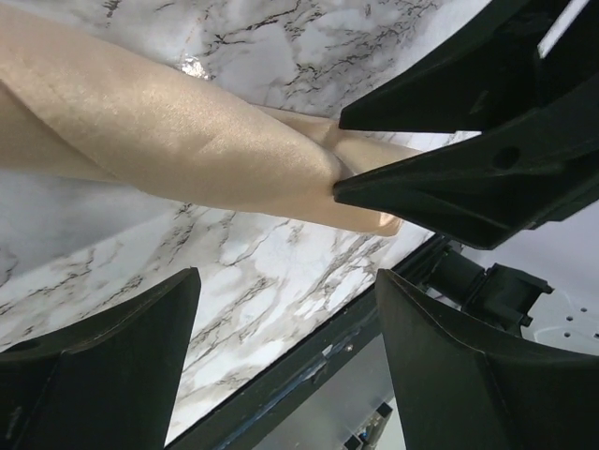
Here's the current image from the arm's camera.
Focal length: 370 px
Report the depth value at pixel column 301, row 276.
Around 0.292m.
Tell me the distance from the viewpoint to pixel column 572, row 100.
Estimated at 0.109m.
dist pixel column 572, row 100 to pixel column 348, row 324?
roughly 0.352m
